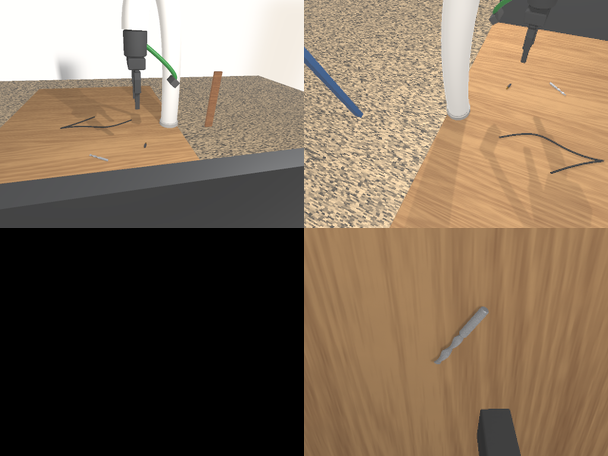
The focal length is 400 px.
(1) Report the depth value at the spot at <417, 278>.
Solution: 31.7 cm
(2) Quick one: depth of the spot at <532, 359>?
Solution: 38.8 cm
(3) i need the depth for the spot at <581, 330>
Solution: 36.5 cm
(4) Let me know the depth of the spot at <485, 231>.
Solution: 29.0 cm
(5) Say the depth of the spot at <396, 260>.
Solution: 30.4 cm
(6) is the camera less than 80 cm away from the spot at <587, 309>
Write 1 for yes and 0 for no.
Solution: 1
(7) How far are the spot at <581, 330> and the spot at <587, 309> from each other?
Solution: 2.4 cm
